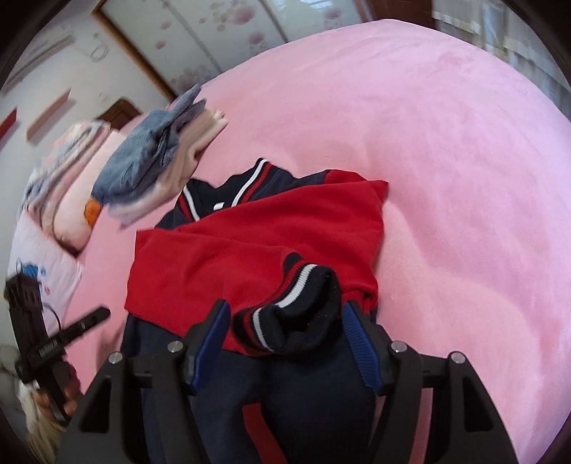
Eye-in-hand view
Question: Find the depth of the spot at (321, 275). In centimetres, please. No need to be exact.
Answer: 12 cm

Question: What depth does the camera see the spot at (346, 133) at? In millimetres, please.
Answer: 228 mm

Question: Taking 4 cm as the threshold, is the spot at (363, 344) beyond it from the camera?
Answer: Yes

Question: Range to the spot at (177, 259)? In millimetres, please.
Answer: 225 mm

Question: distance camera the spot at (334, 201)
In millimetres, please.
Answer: 176 mm

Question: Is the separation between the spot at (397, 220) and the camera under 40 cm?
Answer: Yes

